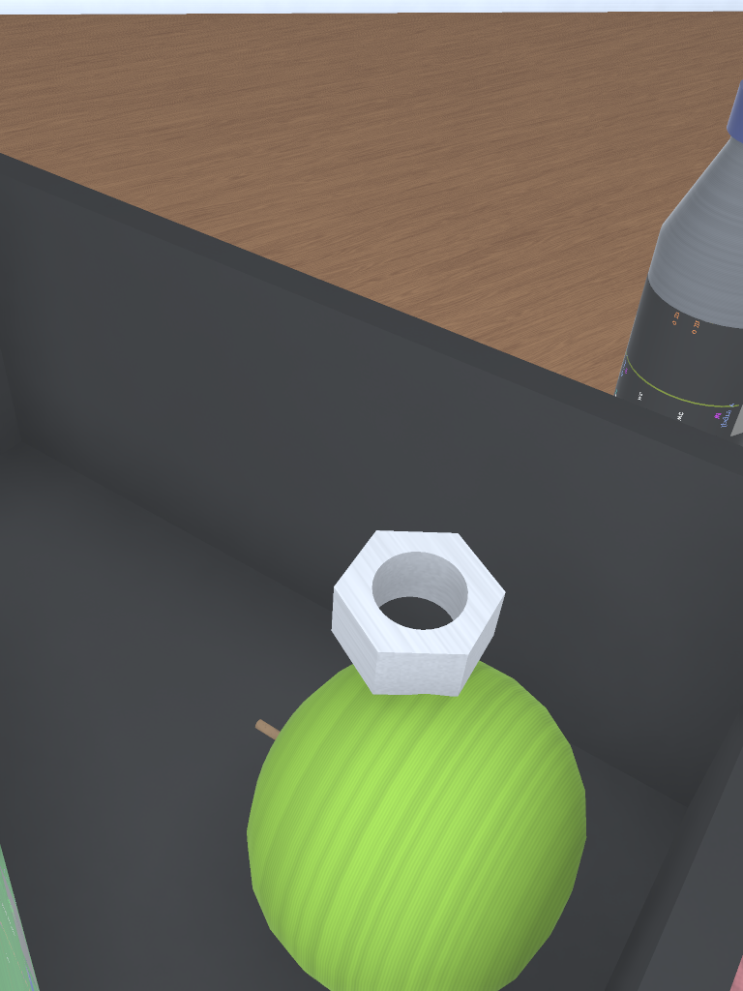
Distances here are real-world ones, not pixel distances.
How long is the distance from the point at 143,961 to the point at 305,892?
0.071 metres

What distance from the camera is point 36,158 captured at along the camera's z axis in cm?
217.1

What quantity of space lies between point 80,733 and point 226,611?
63 mm

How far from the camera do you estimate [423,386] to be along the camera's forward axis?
25.3 centimetres

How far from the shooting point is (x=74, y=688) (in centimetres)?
30.2

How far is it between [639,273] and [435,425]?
1820mm

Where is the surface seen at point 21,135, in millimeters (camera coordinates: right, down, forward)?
(-812, -834, 2255)

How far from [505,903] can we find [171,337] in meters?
0.190

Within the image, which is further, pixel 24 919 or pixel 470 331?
pixel 470 331

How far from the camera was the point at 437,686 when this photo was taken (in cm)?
20.8

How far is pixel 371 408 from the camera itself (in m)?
0.268

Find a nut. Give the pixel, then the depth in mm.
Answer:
(429, 577), 221 mm

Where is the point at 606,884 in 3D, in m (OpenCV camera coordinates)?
(0.064, 0.106, 0.266)

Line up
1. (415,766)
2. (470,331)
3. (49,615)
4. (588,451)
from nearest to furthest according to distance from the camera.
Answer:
1. (415,766)
2. (588,451)
3. (49,615)
4. (470,331)

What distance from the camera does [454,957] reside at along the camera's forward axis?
194 mm

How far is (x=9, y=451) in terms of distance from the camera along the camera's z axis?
384 mm

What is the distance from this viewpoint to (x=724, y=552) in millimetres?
229

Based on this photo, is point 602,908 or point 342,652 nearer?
point 602,908
